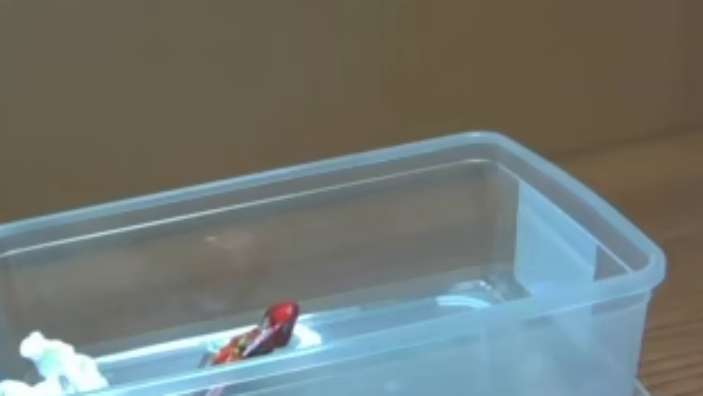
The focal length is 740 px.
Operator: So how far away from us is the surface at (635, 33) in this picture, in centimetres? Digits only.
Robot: 65.6
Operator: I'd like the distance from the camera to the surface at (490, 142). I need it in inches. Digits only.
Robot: 17.3
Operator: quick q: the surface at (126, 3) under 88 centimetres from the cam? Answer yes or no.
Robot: Yes.
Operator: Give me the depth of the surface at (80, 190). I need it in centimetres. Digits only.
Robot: 58.7
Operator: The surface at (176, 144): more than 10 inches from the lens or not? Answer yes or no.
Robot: Yes.
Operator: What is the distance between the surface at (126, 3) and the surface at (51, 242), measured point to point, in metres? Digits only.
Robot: 0.218
